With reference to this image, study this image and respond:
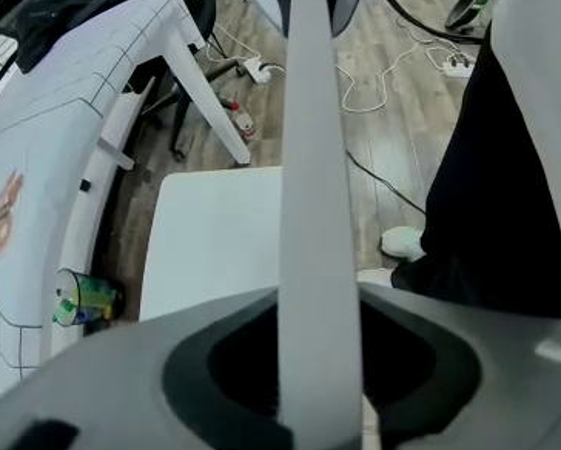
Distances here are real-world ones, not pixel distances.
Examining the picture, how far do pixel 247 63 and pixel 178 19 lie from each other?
88.9 cm

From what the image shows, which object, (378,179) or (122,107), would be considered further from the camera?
(122,107)

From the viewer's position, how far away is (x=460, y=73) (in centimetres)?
89.3

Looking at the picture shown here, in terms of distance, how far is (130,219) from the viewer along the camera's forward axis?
3.674 feet

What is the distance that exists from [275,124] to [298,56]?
107.5 centimetres

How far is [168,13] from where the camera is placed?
0.357 meters

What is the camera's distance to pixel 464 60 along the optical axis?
2.915 ft

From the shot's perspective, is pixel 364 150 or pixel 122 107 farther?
pixel 122 107

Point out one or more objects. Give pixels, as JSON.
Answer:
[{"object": "rail", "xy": [310, 170]}]

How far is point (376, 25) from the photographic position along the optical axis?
1116 millimetres

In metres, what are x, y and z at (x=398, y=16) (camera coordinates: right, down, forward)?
(0.826, -1.461, 1.104)

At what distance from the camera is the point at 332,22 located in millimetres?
106

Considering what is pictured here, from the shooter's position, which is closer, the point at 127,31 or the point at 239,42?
the point at 127,31

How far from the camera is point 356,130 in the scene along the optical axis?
973 mm

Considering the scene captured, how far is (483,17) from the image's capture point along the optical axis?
920 millimetres

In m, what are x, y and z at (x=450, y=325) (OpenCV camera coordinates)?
(0.054, 0.036, 0.065)

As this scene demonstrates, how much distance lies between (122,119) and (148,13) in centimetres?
114.0

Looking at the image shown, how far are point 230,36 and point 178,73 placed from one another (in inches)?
50.00
